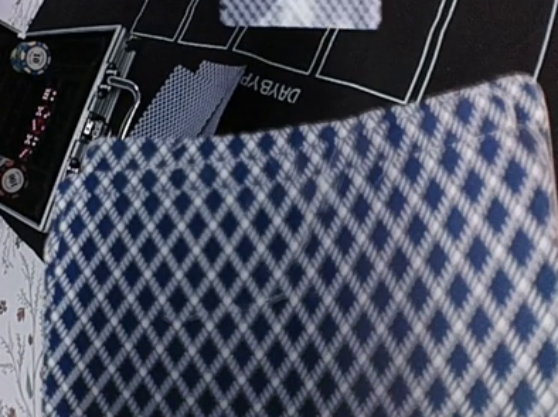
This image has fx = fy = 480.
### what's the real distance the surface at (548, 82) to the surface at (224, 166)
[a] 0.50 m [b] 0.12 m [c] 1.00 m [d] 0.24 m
d

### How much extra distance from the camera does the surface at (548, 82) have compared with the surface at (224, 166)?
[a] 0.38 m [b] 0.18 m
b

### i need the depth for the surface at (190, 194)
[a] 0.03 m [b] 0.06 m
b

